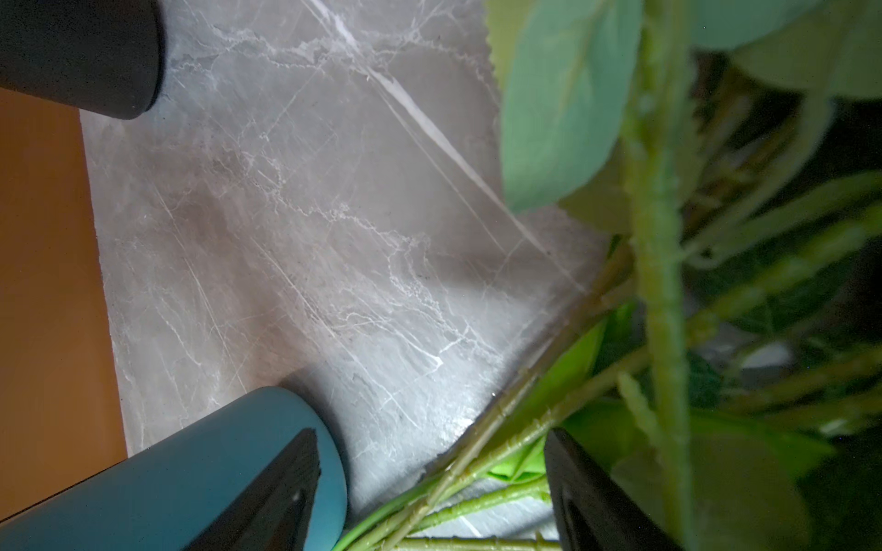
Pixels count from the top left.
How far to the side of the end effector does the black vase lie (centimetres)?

22.8 cm to the left

